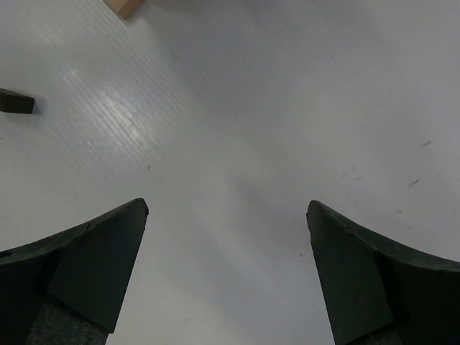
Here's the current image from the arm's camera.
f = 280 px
Q: In the approach direction, what's the distance between the fingertips and the small dark brown block seen at (13,102)? A rough figure will do. Reply in plain English.
A: 4 inches more.
Q: Which side of the fingers is the small dark brown block seen at (13,102) on, and how far over? A rough figure will do. Reply in plain English.
A: Approximately 7 inches left.
